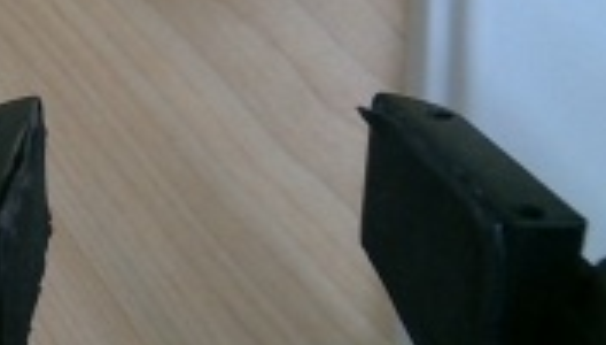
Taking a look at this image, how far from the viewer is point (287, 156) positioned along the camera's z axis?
0.185 metres

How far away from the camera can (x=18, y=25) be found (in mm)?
182

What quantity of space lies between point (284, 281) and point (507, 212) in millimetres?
105

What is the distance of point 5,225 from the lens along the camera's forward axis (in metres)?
0.072

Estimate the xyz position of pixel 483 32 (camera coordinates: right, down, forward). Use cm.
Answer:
(3.8, -3.1, 17.2)

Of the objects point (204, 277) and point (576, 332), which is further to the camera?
point (204, 277)

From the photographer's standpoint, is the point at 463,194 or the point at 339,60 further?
the point at 339,60

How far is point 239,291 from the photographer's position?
0.577ft

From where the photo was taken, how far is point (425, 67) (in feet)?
0.595

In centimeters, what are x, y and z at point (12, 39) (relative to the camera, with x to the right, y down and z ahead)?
(-7.4, -3.4, 18.1)

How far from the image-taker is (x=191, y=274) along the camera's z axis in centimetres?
17.5

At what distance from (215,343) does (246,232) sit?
0.085 feet

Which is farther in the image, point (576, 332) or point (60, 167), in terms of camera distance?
point (60, 167)

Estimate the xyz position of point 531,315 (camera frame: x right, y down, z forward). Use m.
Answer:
(0.021, 0.013, 0.079)

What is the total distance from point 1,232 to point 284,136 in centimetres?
11.9

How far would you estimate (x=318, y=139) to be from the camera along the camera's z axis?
7.37 inches

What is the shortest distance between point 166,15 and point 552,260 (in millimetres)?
134

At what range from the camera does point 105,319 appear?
0.555ft

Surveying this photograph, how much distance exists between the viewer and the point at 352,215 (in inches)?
7.24

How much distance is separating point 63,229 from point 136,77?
0.137 ft

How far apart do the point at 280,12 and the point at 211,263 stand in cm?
6.7
